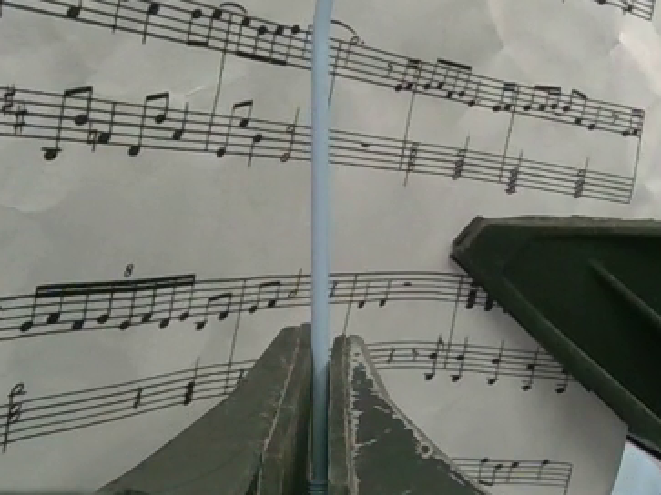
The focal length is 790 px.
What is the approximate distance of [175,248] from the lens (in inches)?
6.13

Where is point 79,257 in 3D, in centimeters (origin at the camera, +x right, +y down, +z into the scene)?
(-4.6, 0.2, 14.5)

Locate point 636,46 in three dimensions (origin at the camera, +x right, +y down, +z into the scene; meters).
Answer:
(0.086, -0.057, 0.215)

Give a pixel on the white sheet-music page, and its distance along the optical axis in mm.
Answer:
[128, 144], 145 mm

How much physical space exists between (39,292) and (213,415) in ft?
0.189

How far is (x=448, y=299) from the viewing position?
0.204 meters

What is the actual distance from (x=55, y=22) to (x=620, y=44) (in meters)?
0.150

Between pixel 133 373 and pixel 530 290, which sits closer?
pixel 133 373

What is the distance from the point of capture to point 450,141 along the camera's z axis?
0.192 metres

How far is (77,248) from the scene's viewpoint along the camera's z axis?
144 millimetres

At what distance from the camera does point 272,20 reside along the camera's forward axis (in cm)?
15.6

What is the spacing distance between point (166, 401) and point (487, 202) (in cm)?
9.4

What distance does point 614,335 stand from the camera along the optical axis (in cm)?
20.5

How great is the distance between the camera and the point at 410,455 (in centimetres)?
8.8

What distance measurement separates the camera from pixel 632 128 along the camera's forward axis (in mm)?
219

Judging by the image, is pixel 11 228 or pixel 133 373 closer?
pixel 11 228

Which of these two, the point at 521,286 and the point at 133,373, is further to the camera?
the point at 521,286

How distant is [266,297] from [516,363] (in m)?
0.083
